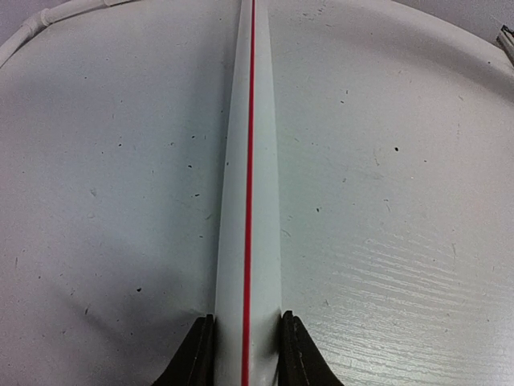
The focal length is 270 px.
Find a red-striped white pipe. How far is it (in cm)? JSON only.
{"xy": [249, 291], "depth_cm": 9.7}
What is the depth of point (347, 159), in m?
0.141
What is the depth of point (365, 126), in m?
0.154
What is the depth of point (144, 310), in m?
0.103
